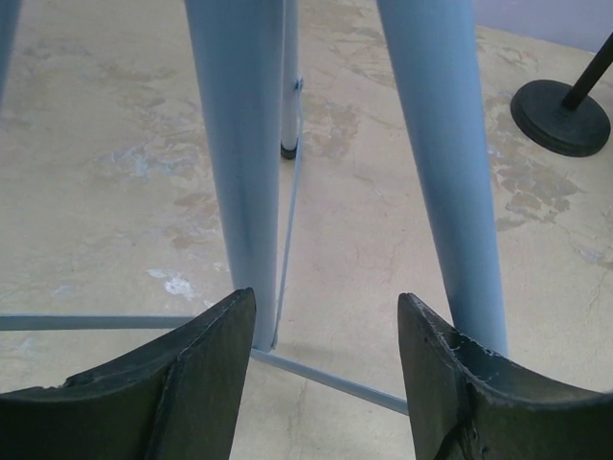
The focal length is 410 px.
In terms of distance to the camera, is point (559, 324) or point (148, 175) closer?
point (559, 324)

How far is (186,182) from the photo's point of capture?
34.7cm

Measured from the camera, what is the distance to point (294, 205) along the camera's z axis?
344 millimetres

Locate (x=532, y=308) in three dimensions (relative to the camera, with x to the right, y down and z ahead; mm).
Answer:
(177, 61, 307)

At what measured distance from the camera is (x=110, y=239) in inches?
12.34

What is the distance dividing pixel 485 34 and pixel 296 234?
15.97 inches

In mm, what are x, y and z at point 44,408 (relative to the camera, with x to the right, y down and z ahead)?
(-28, 19, 46)

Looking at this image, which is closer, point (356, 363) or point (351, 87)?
point (356, 363)

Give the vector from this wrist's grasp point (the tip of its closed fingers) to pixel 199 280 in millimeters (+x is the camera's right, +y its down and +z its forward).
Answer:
(-82, 11, 153)

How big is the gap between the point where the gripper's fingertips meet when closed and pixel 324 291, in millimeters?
156

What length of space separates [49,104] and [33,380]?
24.2 centimetres

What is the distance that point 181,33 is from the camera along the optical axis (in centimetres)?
45.7

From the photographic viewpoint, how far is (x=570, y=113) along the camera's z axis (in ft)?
1.37

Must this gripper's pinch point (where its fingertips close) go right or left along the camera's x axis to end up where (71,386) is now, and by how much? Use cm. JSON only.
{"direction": "left", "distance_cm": 4.6}

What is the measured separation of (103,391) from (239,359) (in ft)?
0.21

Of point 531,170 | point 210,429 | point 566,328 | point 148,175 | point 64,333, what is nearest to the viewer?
point 210,429

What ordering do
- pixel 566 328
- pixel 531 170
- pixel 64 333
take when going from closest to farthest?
pixel 64 333
pixel 566 328
pixel 531 170

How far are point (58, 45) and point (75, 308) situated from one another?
0.29 metres

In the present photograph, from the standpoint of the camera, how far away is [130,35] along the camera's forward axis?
44.6 cm

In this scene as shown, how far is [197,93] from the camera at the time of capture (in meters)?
0.41

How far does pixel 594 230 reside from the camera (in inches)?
13.95

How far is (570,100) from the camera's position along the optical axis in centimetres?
41.1

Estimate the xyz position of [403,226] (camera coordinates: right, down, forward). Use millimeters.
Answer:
(82, -3, 340)

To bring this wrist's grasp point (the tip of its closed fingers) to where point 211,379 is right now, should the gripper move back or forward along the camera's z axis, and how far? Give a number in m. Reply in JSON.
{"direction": "back", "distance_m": 0.048}

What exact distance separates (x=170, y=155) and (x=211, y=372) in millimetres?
293

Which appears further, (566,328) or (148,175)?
(148,175)

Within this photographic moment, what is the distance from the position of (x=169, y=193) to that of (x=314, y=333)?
0.531 ft
